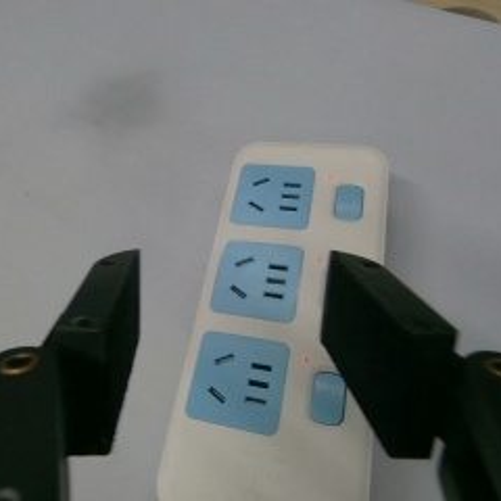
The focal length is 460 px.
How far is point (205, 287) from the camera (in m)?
0.191
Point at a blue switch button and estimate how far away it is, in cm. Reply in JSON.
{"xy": [326, 393], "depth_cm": 16.0}
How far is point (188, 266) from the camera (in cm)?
22.8
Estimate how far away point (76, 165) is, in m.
0.280
